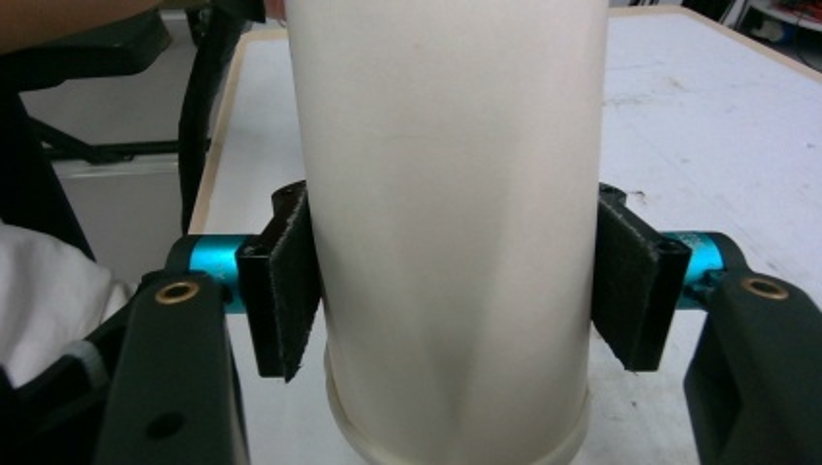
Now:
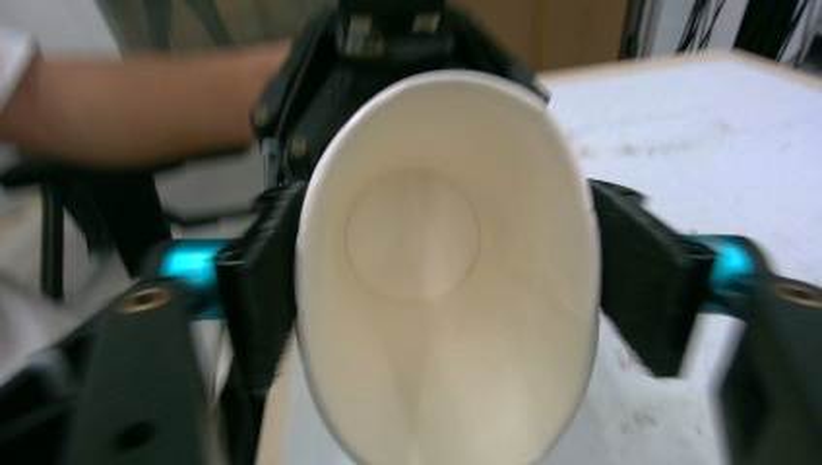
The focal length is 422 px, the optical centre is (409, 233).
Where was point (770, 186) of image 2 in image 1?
[715, 148]
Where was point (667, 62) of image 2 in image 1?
[626, 10]
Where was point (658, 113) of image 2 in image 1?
[613, 63]
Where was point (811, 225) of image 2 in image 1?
[749, 191]
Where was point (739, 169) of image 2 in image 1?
[688, 128]
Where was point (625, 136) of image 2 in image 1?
hidden
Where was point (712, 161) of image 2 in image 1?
[663, 118]
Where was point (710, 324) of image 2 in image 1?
hidden
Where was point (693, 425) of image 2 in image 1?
[628, 397]
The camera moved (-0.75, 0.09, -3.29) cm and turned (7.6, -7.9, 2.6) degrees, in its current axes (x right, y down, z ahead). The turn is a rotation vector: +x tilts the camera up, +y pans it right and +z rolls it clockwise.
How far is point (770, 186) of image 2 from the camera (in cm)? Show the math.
Match in image 1: (715, 148)
Lens distortion: small
Corrected for the turn = (715, 148) rotated by (-7.6, 7.9, -2.6) degrees = (803, 182)
Parallax in x = 803 - 770 = 33 px
Pixels from centre = 803 - 409 = 394 px
Depth = (focal length * move right - pixels from centre * move ahead) / parallax = (422 * (-0.75) - 394 * (-3.29)) / 33 = (-316.5 - (-1296.26)) / 33 = 979.76 / 33 = 29.7 cm
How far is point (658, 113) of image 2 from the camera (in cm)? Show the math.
Match in image 1: (613, 63)
Lens distortion: small
Corrected for the turn = (613, 63) rotated by (-7.6, 7.9, -2.6) degrees = (671, 104)
Parallax in x = 671 - 658 = 13 px
Pixels from centre = 671 - 409 = 262 px
Depth = (focal length * move right - pixels from centre * move ahead) / parallax = (422 * (-0.75) - 262 * (-3.29)) / 13 = (-316.5 - (-861.98)) / 13 = 545.48 / 13 = 42.0 cm
